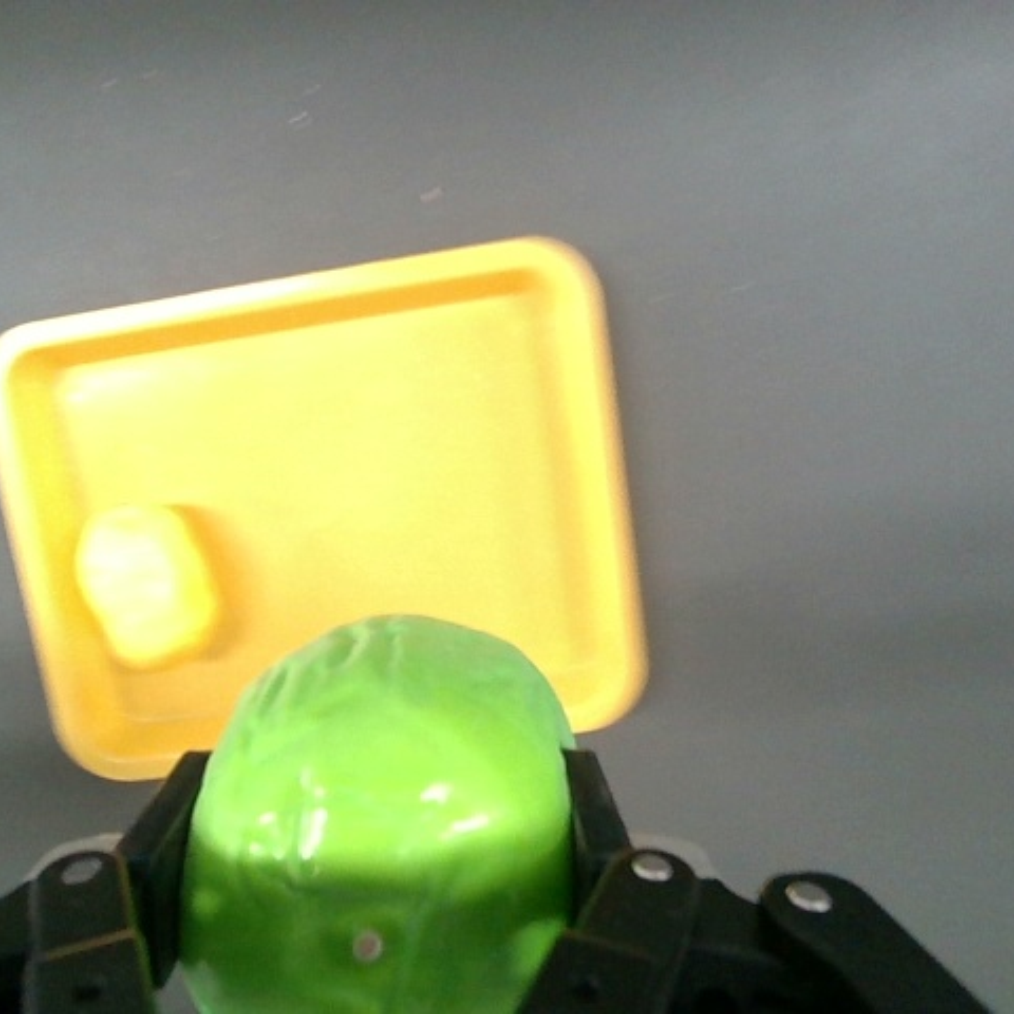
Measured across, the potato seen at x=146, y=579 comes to 66 mm.
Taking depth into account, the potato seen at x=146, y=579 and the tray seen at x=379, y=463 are 136 mm apart.
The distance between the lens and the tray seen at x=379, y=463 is 448 mm.
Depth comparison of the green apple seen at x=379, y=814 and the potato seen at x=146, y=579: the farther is the potato.
